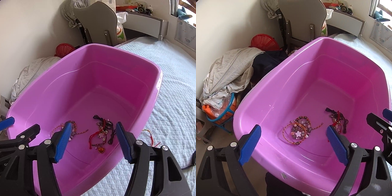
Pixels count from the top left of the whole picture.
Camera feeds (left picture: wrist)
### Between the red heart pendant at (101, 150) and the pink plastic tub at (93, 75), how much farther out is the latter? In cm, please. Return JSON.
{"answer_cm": 10.1}

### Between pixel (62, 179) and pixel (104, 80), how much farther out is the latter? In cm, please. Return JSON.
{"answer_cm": 15.5}

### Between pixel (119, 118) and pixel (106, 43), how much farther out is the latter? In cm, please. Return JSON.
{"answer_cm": 43.7}

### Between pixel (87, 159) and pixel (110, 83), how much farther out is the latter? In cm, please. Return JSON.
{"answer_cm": 10.1}

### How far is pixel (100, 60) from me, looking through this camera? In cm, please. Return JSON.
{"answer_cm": 29.8}

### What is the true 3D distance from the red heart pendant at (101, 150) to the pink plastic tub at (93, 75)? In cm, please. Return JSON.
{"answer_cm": 27.1}

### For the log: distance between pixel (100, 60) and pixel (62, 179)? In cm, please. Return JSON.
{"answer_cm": 42.8}

